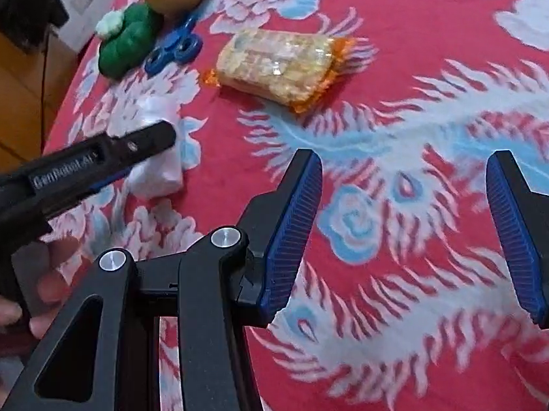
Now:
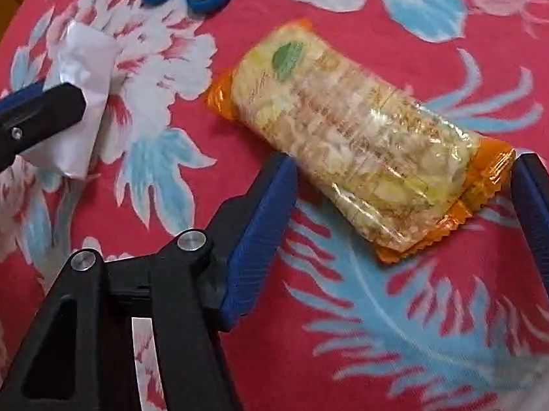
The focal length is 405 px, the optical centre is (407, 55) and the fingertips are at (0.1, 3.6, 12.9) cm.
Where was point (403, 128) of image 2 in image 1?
[297, 45]
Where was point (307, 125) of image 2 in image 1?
[253, 62]
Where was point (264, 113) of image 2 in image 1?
[233, 67]
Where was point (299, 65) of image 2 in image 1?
[247, 41]
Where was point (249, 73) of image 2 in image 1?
[223, 56]
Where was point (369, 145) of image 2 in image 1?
[281, 58]
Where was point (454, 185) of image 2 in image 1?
[325, 63]
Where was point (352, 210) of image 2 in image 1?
[277, 92]
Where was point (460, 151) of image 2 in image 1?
[325, 46]
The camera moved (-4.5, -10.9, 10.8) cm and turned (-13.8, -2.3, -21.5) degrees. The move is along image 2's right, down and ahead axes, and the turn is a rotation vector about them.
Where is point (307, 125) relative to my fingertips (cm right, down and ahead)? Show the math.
In image 1: (253, 62)
Lens distortion: small
With the camera's turn undone = (253, 62) rotated by (13.8, 2.3, 21.5) degrees = (292, -91)
Shift in y = -91 - 125 = -216 px
Pixels from centre = -91 - 55 = -146 px
Depth = (focal length × move down - pixels from centre × move ahead) / shift = (405 × (-10.9) - (-146) × 10.8) / (-216) = (-4414.5 - (-1576.8)) / (-216) = -2837.7 / (-216) = 13.1 cm
Right of the camera ≈ -3.4 cm
Down from the camera ≈ 2.3 cm
From the fingertips = (right, down, depth) - fingertips = (-3.4, 2.3, 13.1) - (0.1, 3.6, 12.9) = (-3.5, -1.3, 0.2) cm
Would closing now pinch that exact spot? maybe
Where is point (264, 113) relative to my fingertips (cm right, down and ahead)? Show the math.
In image 1: (233, 67)
Lens distortion: large, but it has little effect on this depth
With the camera's turn undone = (233, 67) rotated by (13.8, 2.3, 21.5) degrees = (271, -93)
Shift in y = -93 - 113 = -206 px
Pixels from centre = -93 - 55 = -148 px
Depth = (focal length × move down - pixels from centre × move ahead) / shift = (405 × (-10.9) - (-148) × 10.8) / (-206) = (-4414.5 - (-1598.4)) / (-206) = -2816.1 / (-206) = 13.7 cm
Right of the camera ≈ -5.1 cm
Down from the camera ≈ 2.0 cm
From the fingertips = (right, down, depth) - fingertips = (-5.1, 2.0, 13.7) - (0.1, 3.6, 12.9) = (-5.2, -1.6, 0.8) cm
Would closing now pinch that exact spot? no
